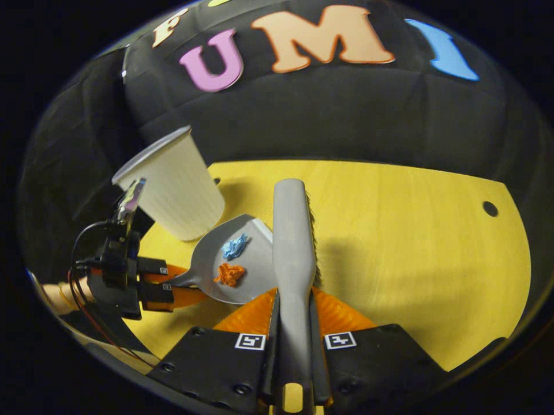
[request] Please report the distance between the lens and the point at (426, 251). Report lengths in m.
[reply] approximately 0.190 m
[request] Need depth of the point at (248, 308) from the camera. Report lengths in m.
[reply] approximately 0.103 m
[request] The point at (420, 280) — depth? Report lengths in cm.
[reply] approximately 16.8 cm
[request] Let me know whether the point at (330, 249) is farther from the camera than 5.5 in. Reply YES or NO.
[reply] YES
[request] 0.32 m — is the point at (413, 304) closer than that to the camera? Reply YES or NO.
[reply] YES
